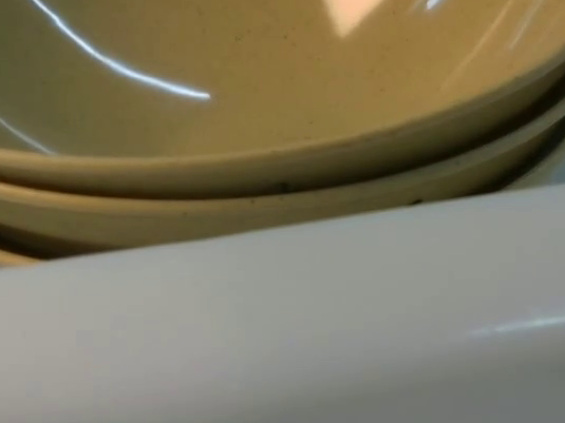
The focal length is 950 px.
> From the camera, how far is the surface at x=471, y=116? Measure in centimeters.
Approximately 21.8 centimeters.
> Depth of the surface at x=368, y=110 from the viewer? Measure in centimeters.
Estimated at 33.7 centimeters.
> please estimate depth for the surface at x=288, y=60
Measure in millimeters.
Around 361 millimeters.
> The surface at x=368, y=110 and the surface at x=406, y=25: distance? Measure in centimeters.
About 3.4 centimeters, straight-line.
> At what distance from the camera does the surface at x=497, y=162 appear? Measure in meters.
0.229 meters from the camera.
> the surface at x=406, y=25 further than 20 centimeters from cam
yes
